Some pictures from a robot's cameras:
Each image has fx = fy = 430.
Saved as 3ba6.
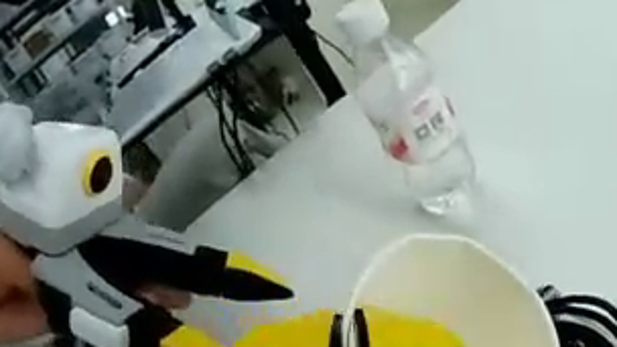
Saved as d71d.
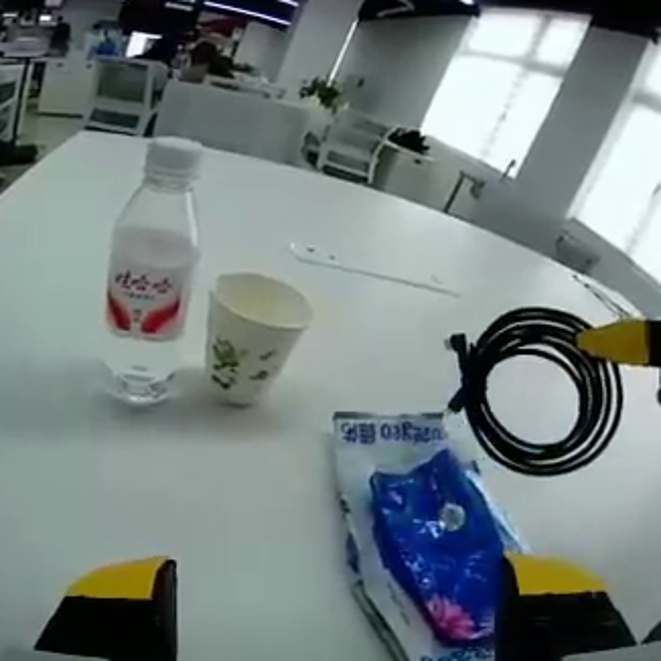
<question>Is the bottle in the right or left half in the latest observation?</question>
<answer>left</answer>
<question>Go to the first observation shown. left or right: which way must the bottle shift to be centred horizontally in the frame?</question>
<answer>left</answer>
